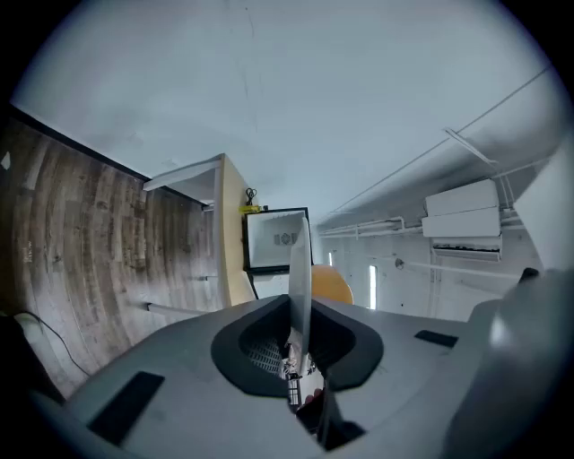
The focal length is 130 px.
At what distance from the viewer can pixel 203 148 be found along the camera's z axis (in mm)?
586

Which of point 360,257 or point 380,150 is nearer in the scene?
point 380,150

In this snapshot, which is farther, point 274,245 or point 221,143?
point 274,245

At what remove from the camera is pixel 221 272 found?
0.597 metres

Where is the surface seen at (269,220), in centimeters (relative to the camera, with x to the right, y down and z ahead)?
(-16.6, -6.8, 111.5)

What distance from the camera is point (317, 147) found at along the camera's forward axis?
2.307 feet

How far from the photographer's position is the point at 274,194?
4.943 ft

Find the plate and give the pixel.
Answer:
[301,270]

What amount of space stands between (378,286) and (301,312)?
118.60 inches

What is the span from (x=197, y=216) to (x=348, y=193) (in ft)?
6.062

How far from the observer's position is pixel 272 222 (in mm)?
1115

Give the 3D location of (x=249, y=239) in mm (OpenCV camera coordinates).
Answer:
(-273, 80, 907)

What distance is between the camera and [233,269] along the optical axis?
0.688 m

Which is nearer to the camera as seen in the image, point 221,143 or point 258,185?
point 221,143

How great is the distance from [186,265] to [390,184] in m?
2.287

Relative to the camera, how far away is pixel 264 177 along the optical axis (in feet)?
3.418

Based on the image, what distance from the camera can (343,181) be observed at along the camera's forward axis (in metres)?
1.219

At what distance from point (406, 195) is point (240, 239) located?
88.31 inches

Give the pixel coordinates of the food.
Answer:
[334, 285]
